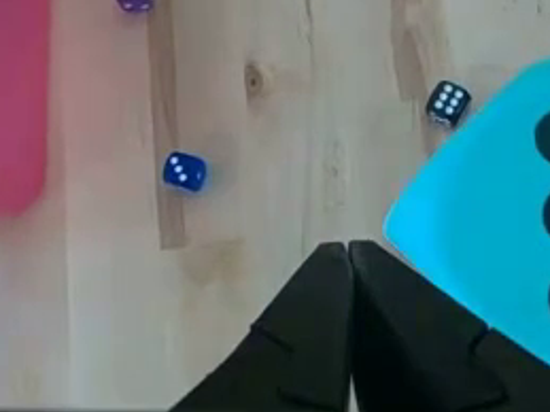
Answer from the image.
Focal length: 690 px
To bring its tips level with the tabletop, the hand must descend 162 mm.
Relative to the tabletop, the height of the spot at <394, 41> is 0 mm.
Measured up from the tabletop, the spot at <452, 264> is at 79 mm.
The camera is 273 mm above the tabletop.
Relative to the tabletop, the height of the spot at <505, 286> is 79 mm.
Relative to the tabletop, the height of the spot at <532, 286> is 79 mm.
